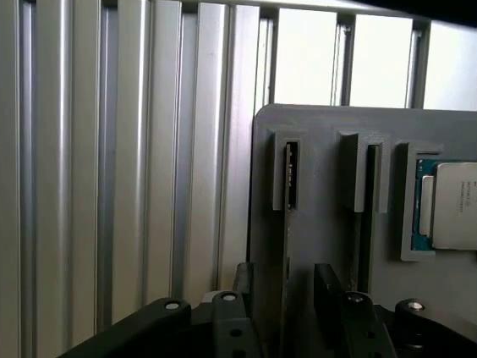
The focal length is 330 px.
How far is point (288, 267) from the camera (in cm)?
16.9
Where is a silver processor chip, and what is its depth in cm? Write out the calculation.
Pixel: (473, 191)
Edge pixels: (469, 249), (474, 163)
Span in pixels = sqrt((474 - 469)**2 + (249 - 163)**2) = 86 px
Actual span ~ 4.2 cm
Depth = focal length * actual span / span in pixels = 330 * 4.2 / 86 = 16.1 cm
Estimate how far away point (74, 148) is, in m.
0.170
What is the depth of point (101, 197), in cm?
17.5
